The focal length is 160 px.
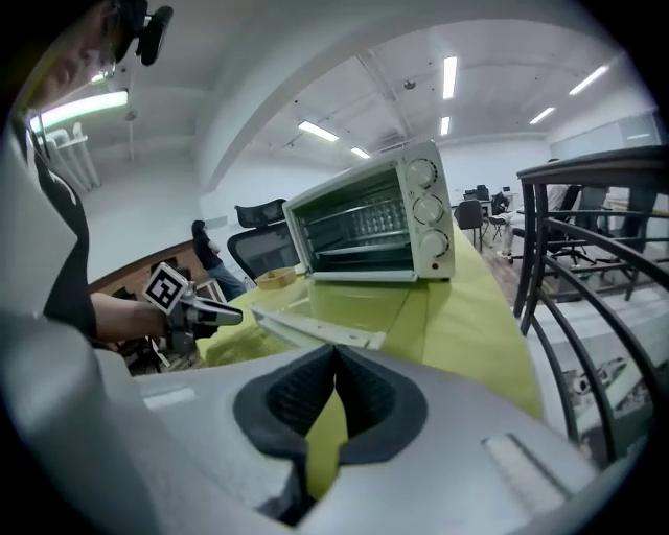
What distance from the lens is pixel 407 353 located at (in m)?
0.177

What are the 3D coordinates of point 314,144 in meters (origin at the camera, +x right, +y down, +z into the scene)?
(-0.573, -3.405, 3.735)

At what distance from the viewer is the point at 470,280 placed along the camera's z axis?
27.0 cm

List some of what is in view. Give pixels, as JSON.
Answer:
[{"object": "oven", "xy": [371, 224]}]

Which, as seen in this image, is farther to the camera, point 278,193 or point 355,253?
point 278,193

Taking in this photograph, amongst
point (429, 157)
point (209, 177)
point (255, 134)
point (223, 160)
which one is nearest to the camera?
point (429, 157)

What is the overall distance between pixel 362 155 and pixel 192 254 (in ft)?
17.973

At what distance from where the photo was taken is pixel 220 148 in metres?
1.485

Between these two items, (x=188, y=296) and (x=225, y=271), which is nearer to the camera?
(x=188, y=296)

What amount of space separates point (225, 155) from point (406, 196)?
234.7cm

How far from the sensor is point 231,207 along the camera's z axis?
2.633m

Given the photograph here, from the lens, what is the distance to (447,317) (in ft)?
0.683

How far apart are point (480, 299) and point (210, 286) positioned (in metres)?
2.720

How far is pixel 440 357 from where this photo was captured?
15.3 cm

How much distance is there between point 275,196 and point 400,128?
4496 mm

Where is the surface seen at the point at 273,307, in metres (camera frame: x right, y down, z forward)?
(-0.174, 0.118, 0.423)

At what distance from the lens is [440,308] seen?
23.2cm

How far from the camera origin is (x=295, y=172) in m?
3.884
